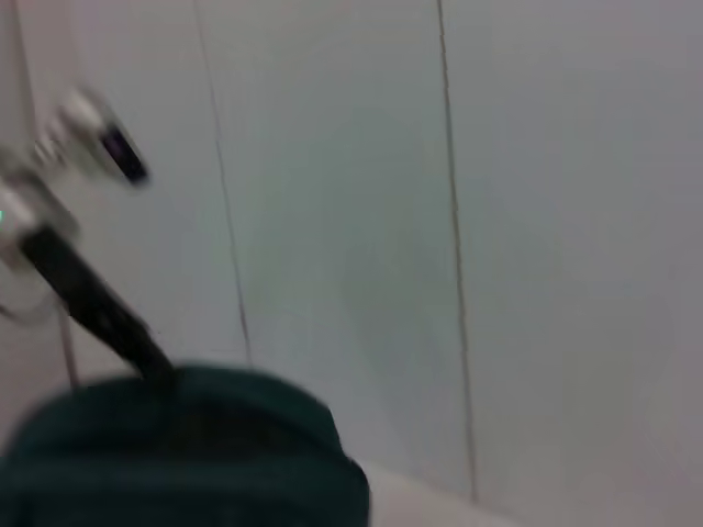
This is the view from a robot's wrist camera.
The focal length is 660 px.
1. In terms of depth, which comes first from the camera: the spot at pixel (639,481) or the spot at pixel (422,133)?
[A] the spot at pixel (639,481)
[B] the spot at pixel (422,133)
[A] the spot at pixel (639,481)
2. Of the spot at pixel (298,175) and the spot at pixel (468,188), which is a longer way from the camera?
[A] the spot at pixel (298,175)
[B] the spot at pixel (468,188)
[A] the spot at pixel (298,175)
3. How far do you reckon the spot at pixel (509,216) is from the spot at pixel (639,481)?
[A] 0.115 metres
[B] 0.210 metres
[C] 0.062 metres
[D] 0.034 metres
[B] 0.210 metres
4. I'd like the distance from the camera to the spot at pixel (355,240).
[A] 0.645 metres
[B] 1.133 metres
[A] 0.645 metres
5. Estimate how far from the lens the spot at pixel (509,216) is.
[A] 0.507 metres
[B] 0.156 metres
[C] 0.281 metres
[D] 0.086 metres
[A] 0.507 metres
